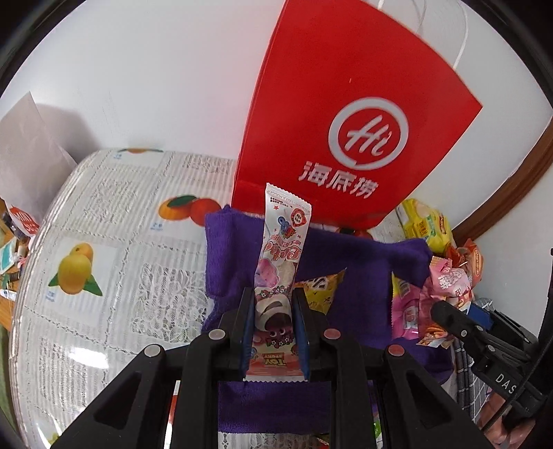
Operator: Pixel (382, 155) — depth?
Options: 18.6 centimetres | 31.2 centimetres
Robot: 18.6 centimetres
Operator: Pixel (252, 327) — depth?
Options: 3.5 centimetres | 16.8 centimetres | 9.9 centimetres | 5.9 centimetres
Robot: 9.9 centimetres
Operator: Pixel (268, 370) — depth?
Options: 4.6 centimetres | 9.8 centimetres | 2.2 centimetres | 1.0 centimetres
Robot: 9.8 centimetres
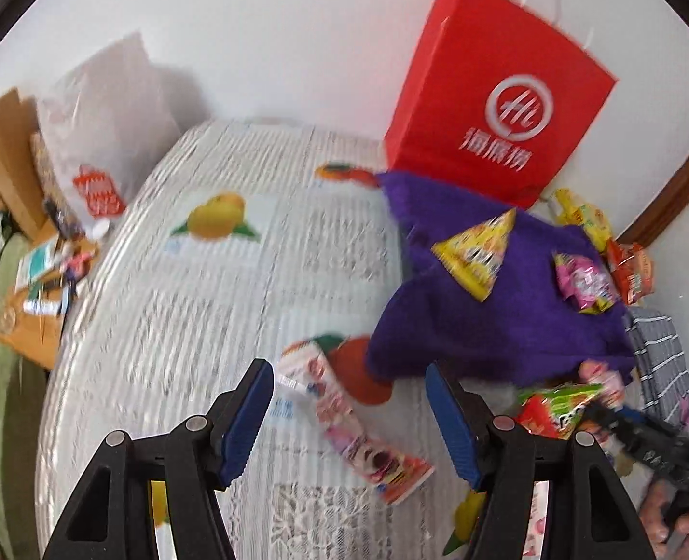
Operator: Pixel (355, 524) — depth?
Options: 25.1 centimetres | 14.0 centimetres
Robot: 14.0 centimetres
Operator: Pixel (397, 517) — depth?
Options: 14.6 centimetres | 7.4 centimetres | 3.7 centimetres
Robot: 14.6 centimetres
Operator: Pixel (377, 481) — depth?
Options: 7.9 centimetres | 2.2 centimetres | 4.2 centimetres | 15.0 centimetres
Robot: 15.0 centimetres
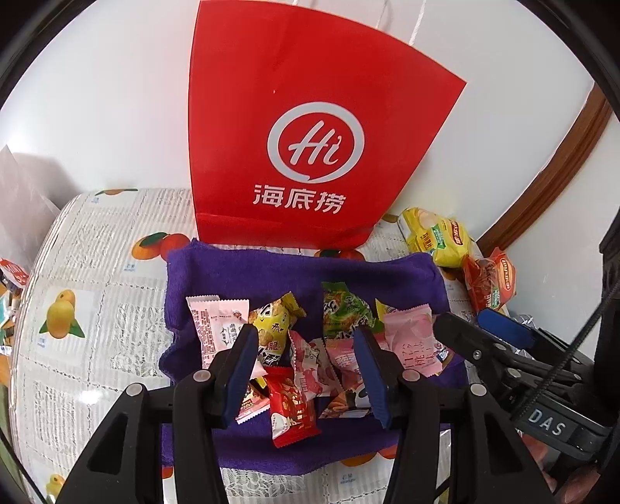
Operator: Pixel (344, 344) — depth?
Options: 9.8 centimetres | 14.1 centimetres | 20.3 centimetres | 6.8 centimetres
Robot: 20.3 centimetres
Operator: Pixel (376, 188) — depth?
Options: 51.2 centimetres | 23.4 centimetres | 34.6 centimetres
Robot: 23.4 centimetres
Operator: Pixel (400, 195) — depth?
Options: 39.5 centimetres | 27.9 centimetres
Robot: 39.5 centimetres
